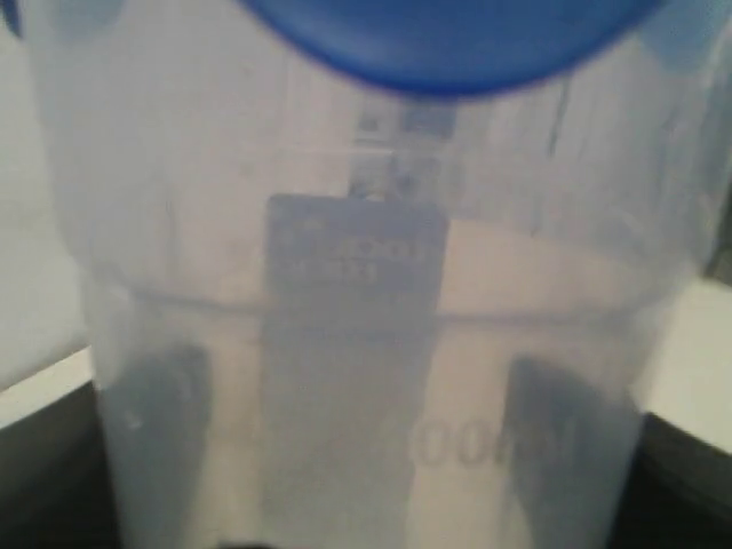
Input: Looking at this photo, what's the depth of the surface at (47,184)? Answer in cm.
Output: about 41.0 cm
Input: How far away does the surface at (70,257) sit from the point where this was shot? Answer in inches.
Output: about 17.4 in
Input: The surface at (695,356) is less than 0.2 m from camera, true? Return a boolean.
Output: false
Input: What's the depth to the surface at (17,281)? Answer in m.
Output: about 0.407 m
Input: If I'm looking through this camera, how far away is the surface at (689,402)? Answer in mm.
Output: about 466 mm
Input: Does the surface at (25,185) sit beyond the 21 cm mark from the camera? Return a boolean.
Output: true
